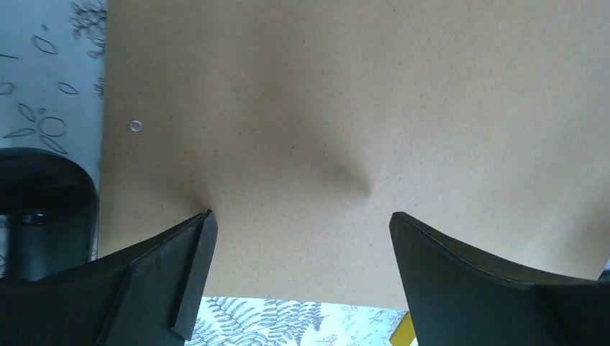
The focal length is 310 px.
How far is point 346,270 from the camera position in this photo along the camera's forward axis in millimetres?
238

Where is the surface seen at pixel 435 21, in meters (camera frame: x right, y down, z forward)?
(0.074, -0.088, 0.175)

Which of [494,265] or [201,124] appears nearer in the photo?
[494,265]

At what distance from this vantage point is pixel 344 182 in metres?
0.20

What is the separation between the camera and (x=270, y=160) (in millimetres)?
166

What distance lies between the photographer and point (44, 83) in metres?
0.11

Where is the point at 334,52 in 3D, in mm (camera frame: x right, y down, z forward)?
(14, -64, 159)

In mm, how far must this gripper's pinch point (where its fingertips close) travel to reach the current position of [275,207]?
35

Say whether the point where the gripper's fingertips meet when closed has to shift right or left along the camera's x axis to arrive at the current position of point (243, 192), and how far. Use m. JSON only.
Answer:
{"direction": "left", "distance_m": 0.031}

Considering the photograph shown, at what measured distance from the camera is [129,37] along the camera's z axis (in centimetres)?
11.6

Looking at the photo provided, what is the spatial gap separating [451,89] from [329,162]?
94 millimetres

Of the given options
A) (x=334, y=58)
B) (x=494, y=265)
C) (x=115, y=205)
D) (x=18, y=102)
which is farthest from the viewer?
(x=334, y=58)

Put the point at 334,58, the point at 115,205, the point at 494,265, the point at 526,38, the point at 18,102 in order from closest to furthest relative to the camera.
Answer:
the point at 494,265 < the point at 18,102 < the point at 115,205 < the point at 334,58 < the point at 526,38

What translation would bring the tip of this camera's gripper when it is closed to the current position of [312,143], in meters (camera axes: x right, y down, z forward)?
(0.006, -0.037, 0.026)

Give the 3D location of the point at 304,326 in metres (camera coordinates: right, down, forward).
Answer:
(-0.001, 0.119, 0.244)

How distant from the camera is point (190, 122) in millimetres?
138

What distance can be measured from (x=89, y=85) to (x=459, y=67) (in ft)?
0.65

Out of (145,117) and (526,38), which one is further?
(526,38)

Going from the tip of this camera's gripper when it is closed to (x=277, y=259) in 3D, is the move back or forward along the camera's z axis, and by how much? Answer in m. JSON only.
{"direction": "forward", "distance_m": 0.049}

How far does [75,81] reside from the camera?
11.4 cm

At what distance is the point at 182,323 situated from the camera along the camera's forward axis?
10.9cm

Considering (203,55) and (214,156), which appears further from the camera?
(214,156)

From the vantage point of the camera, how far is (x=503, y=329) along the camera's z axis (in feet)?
0.21

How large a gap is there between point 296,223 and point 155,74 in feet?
0.37

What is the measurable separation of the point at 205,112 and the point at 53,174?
0.199 feet

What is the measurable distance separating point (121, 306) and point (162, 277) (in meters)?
0.02
